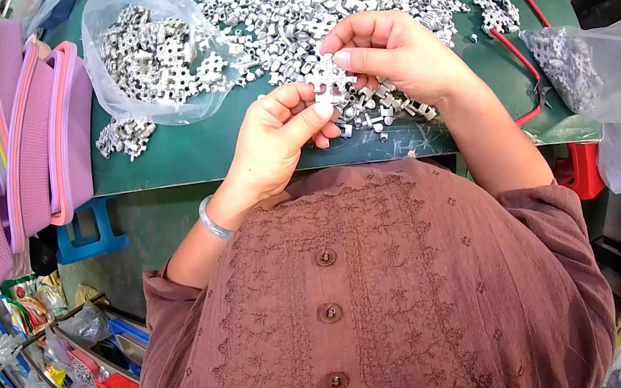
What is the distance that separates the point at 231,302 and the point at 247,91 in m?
0.235

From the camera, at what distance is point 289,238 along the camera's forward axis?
0.570 feet

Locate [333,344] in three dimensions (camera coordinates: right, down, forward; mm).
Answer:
(13, 88, 128)

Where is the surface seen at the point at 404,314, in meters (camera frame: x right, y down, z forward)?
(0.055, 0.072, 0.130)

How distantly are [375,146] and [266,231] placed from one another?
0.533 feet

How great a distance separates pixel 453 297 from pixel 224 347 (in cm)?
14.5

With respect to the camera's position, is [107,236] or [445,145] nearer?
[445,145]

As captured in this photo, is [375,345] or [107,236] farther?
[107,236]

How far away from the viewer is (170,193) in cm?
104.7

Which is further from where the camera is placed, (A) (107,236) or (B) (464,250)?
(A) (107,236)

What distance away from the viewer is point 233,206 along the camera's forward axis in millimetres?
219

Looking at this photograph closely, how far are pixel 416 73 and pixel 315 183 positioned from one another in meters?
0.159

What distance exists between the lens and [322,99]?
0.203 m

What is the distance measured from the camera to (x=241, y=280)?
0.533ft

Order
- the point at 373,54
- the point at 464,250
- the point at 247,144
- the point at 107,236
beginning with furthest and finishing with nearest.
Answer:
the point at 107,236
the point at 247,144
the point at 373,54
the point at 464,250

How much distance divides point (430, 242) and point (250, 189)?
14.6 cm

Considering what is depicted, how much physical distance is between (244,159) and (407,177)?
0.437ft

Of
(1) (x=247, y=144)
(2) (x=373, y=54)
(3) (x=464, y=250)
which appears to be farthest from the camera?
(1) (x=247, y=144)

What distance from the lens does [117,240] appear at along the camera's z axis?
3.544 feet

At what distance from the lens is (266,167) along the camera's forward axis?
0.648 feet

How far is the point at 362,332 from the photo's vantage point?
13.1 centimetres

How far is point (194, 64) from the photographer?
274 millimetres

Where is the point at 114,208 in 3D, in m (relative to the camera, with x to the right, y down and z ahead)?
(-1.044, 0.094, 1.048)
